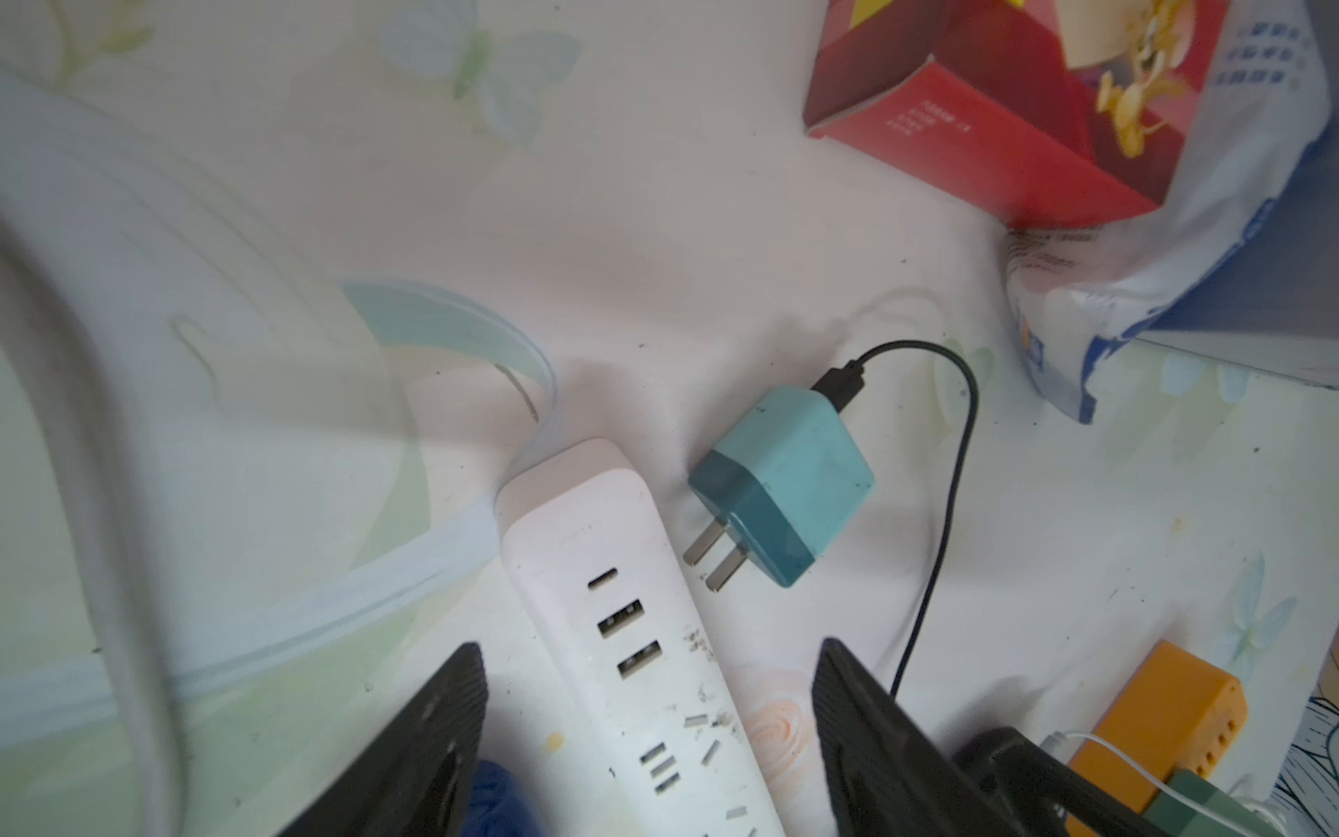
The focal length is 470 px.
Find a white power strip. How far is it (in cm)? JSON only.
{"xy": [588, 556], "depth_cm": 12.0}
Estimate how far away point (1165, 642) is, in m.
0.29
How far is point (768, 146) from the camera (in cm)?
14.4
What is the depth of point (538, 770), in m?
0.15
